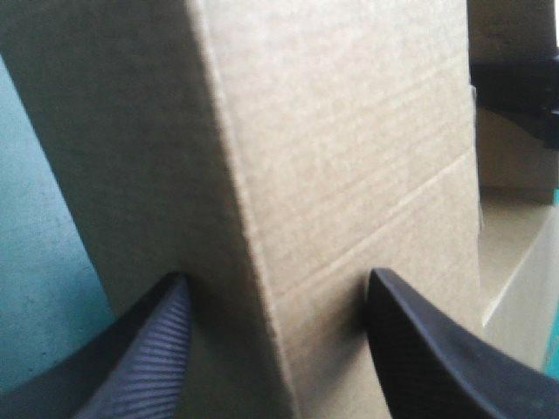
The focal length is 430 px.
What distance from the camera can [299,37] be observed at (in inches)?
3.92

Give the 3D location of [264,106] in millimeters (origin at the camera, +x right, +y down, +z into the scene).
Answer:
(-3, -18, 93)

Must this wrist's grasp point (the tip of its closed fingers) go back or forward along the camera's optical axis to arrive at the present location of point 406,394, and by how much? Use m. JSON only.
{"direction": "back", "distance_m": 0.029}

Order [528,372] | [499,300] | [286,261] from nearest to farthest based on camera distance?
[528,372]
[286,261]
[499,300]

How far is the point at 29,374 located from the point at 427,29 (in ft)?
1.202

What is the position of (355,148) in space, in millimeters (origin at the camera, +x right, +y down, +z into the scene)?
(21, -11, 117)

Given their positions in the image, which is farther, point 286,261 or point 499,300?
point 499,300

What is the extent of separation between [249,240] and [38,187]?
0.344m

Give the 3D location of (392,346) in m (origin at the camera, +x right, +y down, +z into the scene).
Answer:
(0.026, 0.036, 0.098)

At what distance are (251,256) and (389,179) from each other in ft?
0.185

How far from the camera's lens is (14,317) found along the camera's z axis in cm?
34.2

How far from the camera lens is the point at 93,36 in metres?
0.105

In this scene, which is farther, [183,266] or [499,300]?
[499,300]

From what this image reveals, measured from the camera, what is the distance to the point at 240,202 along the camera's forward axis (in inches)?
3.58

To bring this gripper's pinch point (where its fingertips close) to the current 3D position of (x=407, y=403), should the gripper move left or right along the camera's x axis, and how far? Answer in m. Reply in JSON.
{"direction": "right", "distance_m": 0.026}

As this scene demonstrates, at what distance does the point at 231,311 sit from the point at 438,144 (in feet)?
0.308

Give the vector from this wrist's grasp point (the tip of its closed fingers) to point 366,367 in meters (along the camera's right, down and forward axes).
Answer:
(0.025, 0.022, 0.010)

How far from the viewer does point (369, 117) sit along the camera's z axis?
12.1cm

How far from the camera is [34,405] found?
62mm

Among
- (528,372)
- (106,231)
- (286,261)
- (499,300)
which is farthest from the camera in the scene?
(499,300)

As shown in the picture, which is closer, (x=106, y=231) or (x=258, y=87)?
(x=258, y=87)

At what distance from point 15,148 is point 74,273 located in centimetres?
12.0

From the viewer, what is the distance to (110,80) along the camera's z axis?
0.106 meters

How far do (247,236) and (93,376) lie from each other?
0.038 m

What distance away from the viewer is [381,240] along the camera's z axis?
13.0 centimetres

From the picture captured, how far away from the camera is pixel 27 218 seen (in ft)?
1.195

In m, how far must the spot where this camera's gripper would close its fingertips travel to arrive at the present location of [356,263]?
0.024
